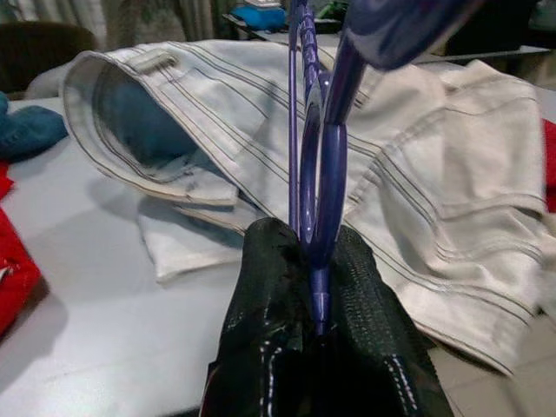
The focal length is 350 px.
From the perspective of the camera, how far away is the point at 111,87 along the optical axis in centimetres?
31.3

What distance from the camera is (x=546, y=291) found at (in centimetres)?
22.8

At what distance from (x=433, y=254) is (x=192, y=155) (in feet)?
0.67

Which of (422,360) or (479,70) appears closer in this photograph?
(422,360)

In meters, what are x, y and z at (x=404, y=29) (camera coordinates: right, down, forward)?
(0.015, -0.021, 0.041)

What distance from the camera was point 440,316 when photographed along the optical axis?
0.640 ft

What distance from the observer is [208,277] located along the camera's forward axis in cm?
27.3

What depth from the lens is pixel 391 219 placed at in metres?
0.25

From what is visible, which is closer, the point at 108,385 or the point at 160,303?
the point at 108,385

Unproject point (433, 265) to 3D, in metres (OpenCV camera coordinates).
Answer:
(0.102, 0.040, 0.226)

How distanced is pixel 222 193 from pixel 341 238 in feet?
0.65

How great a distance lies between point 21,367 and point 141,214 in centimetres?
14.4

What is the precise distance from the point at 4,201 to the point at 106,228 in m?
0.14

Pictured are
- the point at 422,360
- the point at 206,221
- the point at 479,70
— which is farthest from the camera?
the point at 479,70

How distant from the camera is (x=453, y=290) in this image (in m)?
0.20

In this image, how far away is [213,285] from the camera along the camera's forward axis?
0.872 ft

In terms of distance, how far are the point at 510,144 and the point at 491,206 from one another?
0.228 feet

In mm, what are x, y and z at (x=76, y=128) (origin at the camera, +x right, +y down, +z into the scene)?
(-173, -65, 300)

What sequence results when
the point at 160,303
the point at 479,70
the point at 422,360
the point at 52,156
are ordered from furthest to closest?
1. the point at 52,156
2. the point at 479,70
3. the point at 160,303
4. the point at 422,360

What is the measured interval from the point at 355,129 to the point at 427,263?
116 millimetres

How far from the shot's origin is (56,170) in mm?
433

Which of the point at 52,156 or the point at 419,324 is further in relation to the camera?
the point at 52,156

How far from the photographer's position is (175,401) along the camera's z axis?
0.640 ft
